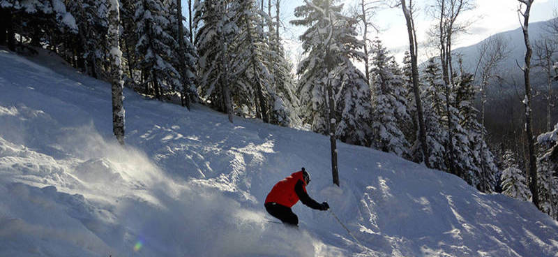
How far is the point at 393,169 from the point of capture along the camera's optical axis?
1477 cm

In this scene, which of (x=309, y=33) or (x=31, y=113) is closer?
(x=31, y=113)

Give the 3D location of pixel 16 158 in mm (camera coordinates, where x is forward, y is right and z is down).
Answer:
(5211, -4879, 564)

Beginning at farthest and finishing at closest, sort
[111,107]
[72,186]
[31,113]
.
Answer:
[111,107]
[31,113]
[72,186]

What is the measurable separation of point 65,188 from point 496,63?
26862 mm

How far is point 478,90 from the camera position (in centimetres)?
2292

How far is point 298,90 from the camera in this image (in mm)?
21562

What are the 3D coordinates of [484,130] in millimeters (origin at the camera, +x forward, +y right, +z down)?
(26188, 19179, 163)

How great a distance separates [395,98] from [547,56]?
8.86 m

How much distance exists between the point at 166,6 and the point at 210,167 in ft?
55.9

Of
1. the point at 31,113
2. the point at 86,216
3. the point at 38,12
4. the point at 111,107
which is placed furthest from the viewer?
the point at 38,12

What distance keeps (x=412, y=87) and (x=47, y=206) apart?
25.6m

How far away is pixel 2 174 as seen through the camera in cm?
441

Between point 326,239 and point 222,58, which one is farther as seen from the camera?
point 222,58

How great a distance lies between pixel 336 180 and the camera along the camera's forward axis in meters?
11.5

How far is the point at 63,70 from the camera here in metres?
18.2

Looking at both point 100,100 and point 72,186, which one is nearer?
point 72,186

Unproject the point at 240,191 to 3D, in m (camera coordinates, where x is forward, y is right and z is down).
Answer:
(8.85, -1.22, 1.99)

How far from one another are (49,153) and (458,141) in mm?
26177

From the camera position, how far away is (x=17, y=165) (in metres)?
4.97

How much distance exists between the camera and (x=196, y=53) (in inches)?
828

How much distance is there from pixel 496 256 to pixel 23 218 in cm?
1117

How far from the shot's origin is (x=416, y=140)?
74.2 ft
